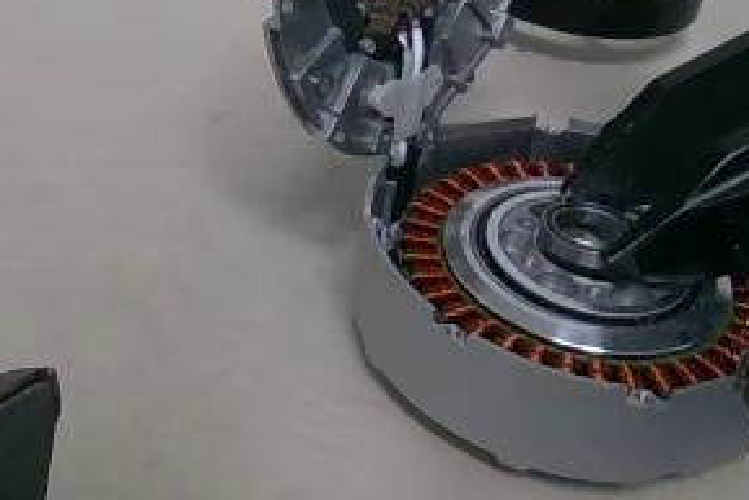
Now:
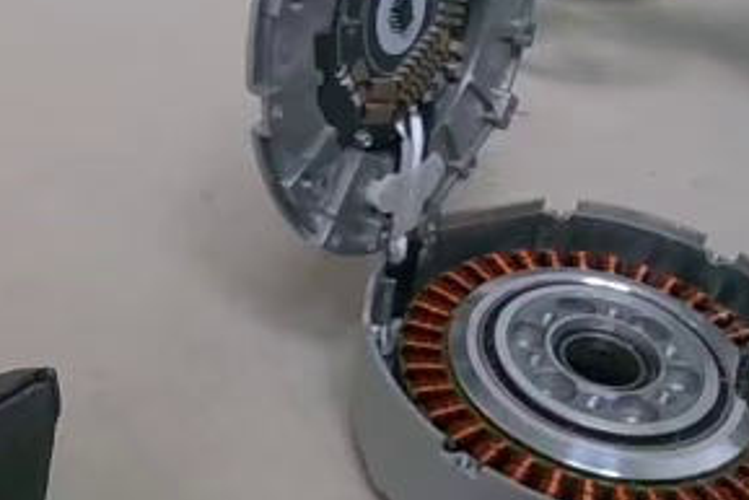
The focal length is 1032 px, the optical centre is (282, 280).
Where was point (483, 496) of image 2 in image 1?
[471, 362]
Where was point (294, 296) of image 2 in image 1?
[299, 204]
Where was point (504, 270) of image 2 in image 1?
[497, 178]
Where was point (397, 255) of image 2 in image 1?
[398, 159]
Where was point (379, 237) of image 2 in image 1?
[381, 139]
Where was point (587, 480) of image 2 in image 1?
[566, 354]
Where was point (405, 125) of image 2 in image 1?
[407, 36]
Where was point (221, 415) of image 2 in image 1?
[231, 303]
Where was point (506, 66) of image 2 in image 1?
out of view
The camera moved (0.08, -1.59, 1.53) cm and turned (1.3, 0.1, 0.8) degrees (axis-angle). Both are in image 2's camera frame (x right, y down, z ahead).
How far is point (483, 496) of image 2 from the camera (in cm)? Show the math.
Same point in image 1: (471, 362)
Lens distortion: small
Corrected for the turn = (471, 362) rotated by (-1.3, -0.1, -0.8) degrees = (471, 383)
Disparity in y = 383 − 496 = -113 px
Pixels from centre = 383 − 280 = 103 px
Depth = (focal length × move down − pixels from centre × move ahead) ÷ disparity = (1032 × (-1.59) − 103 × 1.53) ÷ (-113) = (-1640.88 − 157.59) ÷ (-113) = -1798.47 ÷ (-113) = 15.9 cm
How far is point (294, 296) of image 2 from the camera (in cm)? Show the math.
Same point in image 1: (299, 204)
Lens distortion: small
Corrected for the turn = (299, 204) rotated by (-1.3, -0.1, -0.8) degrees = (296, 227)
Disparity in y = 227 − 296 = -69 px
Pixels from centre = 227 − 280 = -53 px
Depth = (focal length × move down − pixels from centre × move ahead) ÷ disparity = (1032 × (-1.59) − (-53) × 1.53) ÷ (-69) = (-1640.88 − (-81.09)) ÷ (-69) = -1559.79 ÷ (-69) = 22.6 cm
